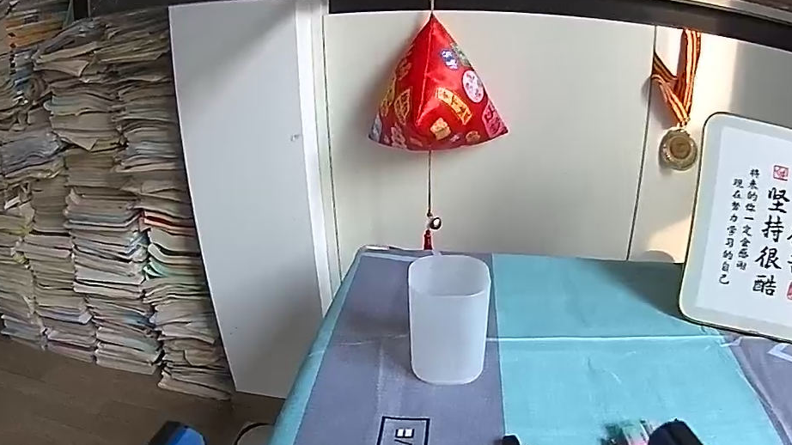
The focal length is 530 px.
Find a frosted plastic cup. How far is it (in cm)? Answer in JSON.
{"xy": [451, 349], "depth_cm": 44.4}
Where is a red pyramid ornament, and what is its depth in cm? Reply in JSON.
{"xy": [436, 104], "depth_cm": 66.0}
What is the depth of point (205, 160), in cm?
82.6
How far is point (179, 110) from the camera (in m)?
0.786
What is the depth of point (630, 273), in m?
0.638
